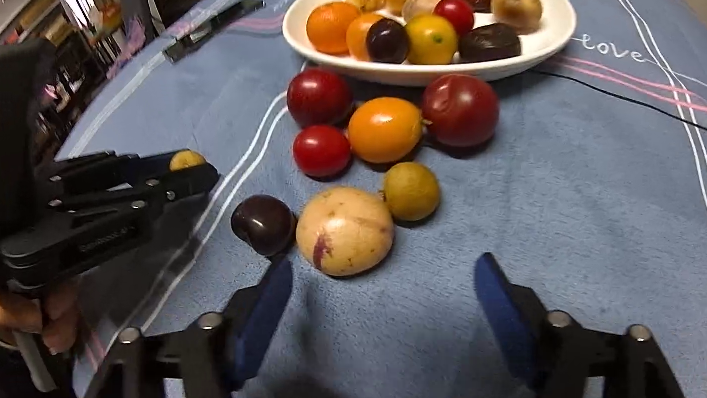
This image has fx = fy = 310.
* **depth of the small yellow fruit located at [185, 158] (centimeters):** 16.6
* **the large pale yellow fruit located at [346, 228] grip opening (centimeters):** 4.0
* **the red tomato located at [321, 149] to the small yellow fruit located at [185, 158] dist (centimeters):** 9.7
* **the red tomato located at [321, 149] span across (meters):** 0.031
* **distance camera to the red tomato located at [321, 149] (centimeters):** 15.3
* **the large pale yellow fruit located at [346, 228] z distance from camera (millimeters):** 115
